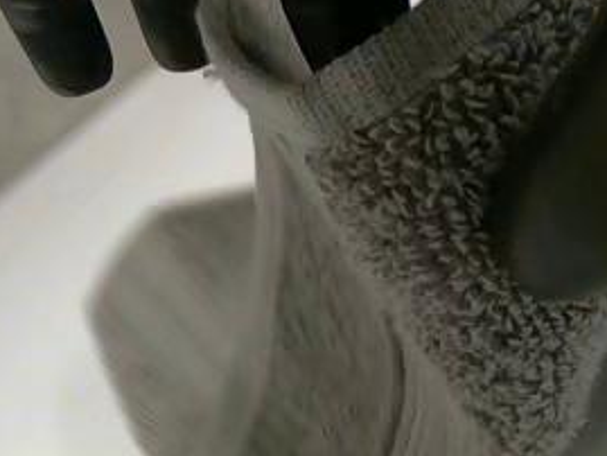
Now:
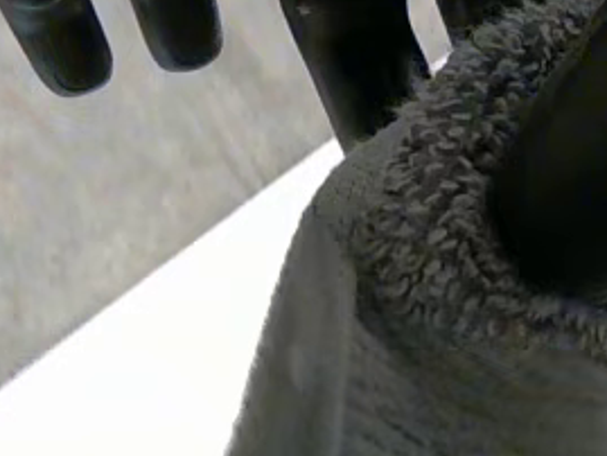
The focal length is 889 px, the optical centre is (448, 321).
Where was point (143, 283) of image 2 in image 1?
[128, 92]
